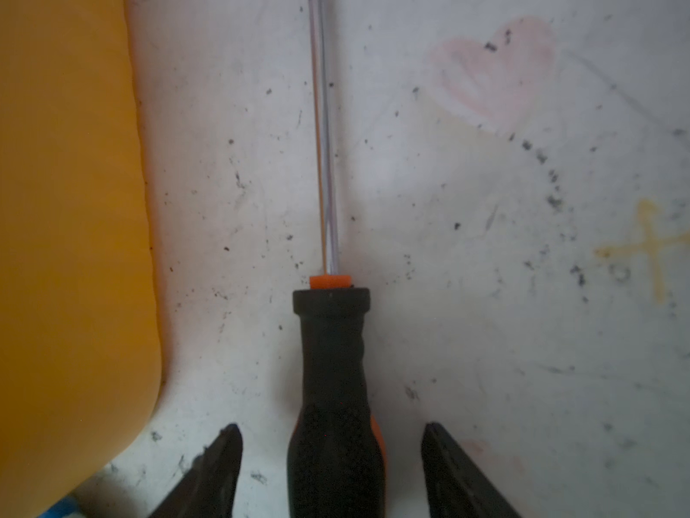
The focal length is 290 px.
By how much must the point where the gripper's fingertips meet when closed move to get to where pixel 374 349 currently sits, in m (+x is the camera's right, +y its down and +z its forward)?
(0.015, -0.024, 0.009)

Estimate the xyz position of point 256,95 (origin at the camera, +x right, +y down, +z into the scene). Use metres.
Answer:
(-0.034, -0.058, 0.112)

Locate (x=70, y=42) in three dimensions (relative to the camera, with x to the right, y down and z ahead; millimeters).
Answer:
(-88, -65, 92)

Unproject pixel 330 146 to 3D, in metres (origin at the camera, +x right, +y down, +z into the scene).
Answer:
(-0.005, -0.036, 0.103)

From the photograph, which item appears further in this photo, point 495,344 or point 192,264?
point 192,264

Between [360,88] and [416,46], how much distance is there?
2.1 centimetres

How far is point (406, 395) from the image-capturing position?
99mm

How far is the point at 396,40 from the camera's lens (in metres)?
0.101

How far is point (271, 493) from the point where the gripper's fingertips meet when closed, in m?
0.043

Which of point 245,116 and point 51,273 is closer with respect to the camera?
point 51,273

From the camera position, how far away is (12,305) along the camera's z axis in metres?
0.066

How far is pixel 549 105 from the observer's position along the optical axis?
0.302ft

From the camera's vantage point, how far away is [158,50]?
12.2cm

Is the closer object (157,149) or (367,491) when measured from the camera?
(367,491)

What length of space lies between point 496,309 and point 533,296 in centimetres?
1.1

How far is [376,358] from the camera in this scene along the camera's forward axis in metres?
0.101

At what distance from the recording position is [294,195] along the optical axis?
0.108 meters

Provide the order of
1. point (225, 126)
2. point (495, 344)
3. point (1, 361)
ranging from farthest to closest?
point (225, 126)
point (495, 344)
point (1, 361)

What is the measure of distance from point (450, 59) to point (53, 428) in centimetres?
15.4

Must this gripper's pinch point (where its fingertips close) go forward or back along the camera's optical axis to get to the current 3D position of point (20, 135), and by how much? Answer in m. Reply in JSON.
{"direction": "back", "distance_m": 0.019}

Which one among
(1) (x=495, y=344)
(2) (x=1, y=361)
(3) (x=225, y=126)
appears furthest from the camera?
(3) (x=225, y=126)

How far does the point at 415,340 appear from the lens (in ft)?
0.323

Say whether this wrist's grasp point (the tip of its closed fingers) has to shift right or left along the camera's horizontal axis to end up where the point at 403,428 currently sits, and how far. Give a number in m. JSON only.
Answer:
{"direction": "right", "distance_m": 0.025}

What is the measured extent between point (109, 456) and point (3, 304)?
0.219ft

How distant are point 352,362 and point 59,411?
8.1 cm

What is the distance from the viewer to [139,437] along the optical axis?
12.2cm

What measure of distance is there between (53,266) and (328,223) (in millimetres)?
79
